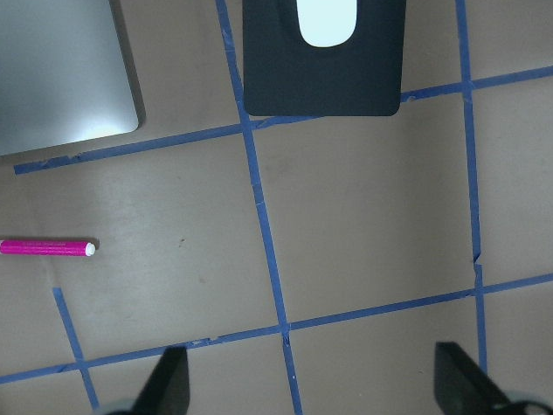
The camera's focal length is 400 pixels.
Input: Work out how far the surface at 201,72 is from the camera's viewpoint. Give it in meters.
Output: 0.415 m.
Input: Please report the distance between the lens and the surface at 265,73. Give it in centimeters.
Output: 41.7 cm.
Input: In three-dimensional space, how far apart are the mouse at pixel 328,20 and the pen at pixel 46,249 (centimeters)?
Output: 38.2 cm.
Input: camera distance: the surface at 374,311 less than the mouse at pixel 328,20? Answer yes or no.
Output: No.
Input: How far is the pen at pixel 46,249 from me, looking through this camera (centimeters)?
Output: 44.4 cm.
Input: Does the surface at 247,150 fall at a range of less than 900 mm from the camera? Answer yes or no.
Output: Yes.
